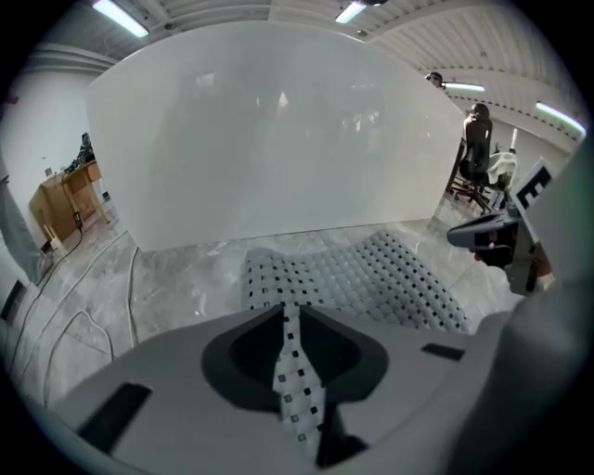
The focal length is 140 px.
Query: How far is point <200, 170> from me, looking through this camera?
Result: About 269 millimeters.
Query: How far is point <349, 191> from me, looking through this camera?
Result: About 406 millimeters.
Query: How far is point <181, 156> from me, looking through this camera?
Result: About 235 millimeters.
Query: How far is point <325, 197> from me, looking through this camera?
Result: About 398 millimeters.
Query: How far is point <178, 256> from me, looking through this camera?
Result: About 329 millimeters.
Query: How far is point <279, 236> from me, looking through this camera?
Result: About 421 millimeters.
